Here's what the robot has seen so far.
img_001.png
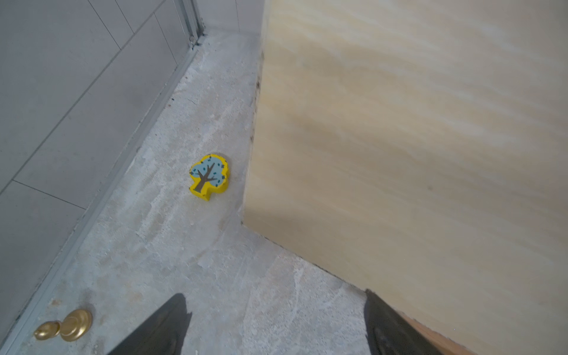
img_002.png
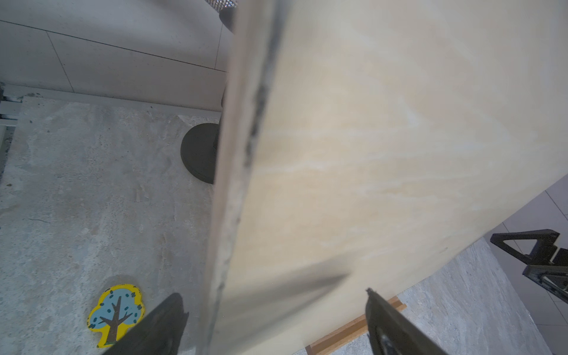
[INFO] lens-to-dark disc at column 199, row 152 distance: 33.3 cm
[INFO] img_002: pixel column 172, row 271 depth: 25.7 cm
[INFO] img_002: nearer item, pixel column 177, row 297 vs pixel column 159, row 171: Pixel column 177, row 297
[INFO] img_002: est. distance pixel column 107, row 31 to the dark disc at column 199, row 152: 18.6 cm
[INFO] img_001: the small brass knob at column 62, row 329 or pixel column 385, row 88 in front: Pixel column 385, row 88
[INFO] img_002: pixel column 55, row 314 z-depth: 20.0 cm
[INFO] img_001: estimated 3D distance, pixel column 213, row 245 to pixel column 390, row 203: 18.5 cm
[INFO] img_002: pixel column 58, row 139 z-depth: 26.8 cm
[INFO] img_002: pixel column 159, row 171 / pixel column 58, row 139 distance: 12.8 cm
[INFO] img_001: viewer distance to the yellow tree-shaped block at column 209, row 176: 24.7 cm
